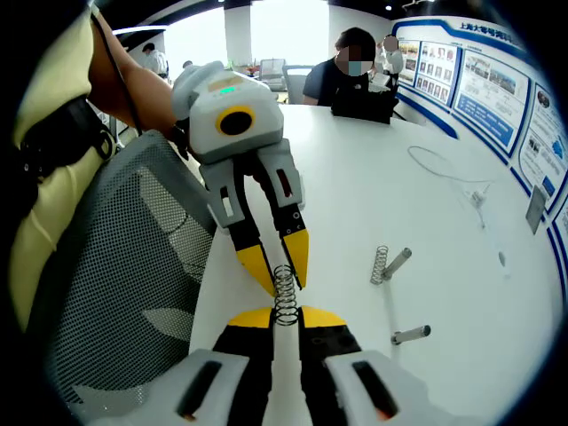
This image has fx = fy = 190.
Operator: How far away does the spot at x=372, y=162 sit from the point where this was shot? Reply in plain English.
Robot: Roughly 37.3cm.
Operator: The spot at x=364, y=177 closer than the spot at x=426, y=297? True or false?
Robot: False.
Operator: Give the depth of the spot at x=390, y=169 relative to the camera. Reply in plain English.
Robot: About 36.1cm from the camera.
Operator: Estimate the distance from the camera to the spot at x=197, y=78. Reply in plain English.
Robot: Around 10.0cm.
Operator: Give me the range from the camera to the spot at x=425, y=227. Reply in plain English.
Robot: 25.6cm from the camera.
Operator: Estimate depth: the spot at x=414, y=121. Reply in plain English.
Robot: Looks like 251.2cm.
